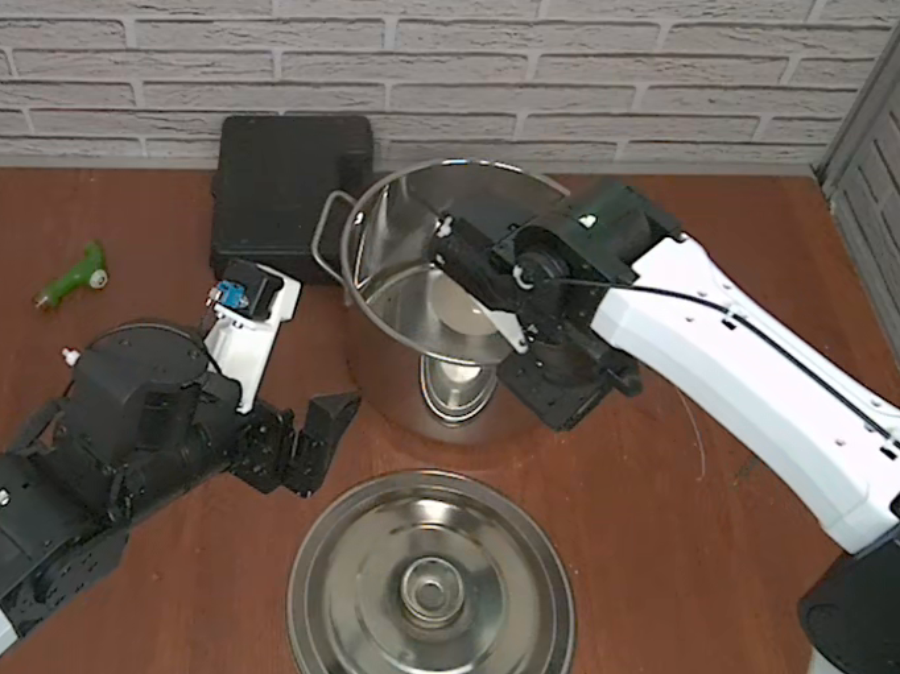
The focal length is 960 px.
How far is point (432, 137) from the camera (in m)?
1.241
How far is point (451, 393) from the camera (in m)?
0.966
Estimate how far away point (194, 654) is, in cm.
85.2
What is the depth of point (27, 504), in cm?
50.3
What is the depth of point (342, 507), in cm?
93.8
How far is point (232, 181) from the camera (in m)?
1.145
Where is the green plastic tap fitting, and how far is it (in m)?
(89, 269), 1.097 m
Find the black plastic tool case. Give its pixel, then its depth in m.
(275, 173), 1.160 m
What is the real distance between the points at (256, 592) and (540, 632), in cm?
26.0
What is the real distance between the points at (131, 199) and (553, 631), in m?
0.699
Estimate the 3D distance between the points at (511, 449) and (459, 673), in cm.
24.0
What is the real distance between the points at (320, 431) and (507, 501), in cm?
38.6
